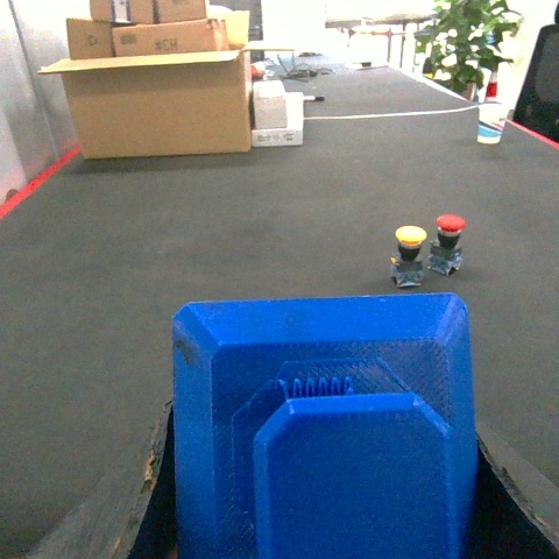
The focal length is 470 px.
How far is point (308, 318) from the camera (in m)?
0.072
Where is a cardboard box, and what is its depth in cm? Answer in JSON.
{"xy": [200, 35], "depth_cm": 114.0}
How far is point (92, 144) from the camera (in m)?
1.267
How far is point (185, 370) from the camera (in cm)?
7.1
